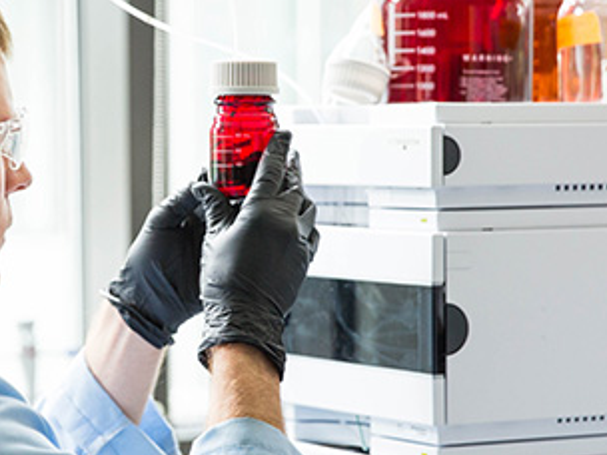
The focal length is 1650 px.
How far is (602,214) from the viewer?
1339 mm

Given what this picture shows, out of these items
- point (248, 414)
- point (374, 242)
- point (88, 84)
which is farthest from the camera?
point (88, 84)

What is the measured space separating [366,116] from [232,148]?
14cm

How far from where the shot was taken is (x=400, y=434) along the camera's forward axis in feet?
4.32

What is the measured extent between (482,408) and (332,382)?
15 cm

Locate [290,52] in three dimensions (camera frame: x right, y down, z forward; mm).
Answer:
(-19, -246, 2342)

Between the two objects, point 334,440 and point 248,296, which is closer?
point 248,296

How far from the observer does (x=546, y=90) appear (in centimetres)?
148

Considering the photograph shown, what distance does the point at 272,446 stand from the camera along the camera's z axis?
110 cm

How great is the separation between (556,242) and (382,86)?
199mm

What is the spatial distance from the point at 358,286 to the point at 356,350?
5 centimetres

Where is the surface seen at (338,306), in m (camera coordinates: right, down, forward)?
(0.03, 0.07, 1.37)

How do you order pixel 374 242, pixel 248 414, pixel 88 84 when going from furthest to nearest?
pixel 88 84 → pixel 374 242 → pixel 248 414

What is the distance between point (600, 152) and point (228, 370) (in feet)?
1.24

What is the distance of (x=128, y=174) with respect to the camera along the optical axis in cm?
221

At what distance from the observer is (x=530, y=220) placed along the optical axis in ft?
4.29

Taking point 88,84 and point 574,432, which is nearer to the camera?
point 574,432

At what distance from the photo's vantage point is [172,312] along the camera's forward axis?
1.36 metres

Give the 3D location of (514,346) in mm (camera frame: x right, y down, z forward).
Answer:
(162, 92, 1293)

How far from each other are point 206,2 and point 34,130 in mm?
297

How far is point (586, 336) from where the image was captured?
4.36 feet

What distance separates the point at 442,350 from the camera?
126 centimetres

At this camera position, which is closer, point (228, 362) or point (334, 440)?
point (228, 362)
